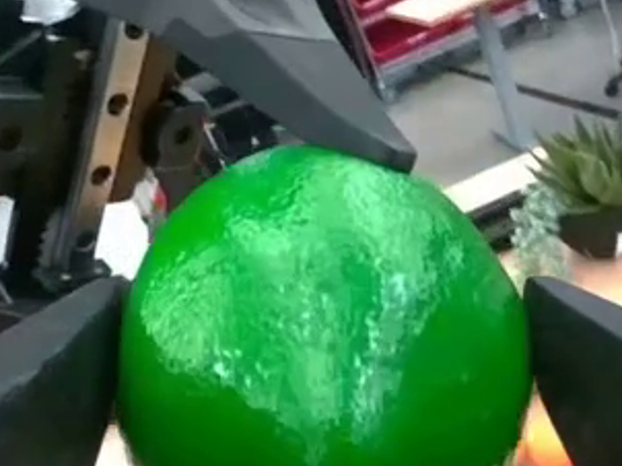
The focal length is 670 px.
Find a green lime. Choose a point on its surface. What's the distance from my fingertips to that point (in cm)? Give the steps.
Where the fingertips would meet: at (321, 302), depth ≈ 10.9 cm
Green lime: at (328, 382), depth ≈ 7.8 cm
Forward = object depth - fingertip depth = 7.8 - 10.9 = -3.1 cm
Right of the fingertips ≈ -0.2 cm
Down from the fingertips ≈ 0.4 cm
Straight-line distance = √(forward² + right² + down²) = √((-3.1)² + (-0.2)² + 0.4²) = 3.1 cm
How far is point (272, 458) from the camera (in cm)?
7.7
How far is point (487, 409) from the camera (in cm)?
8.3
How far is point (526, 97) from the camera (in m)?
3.344
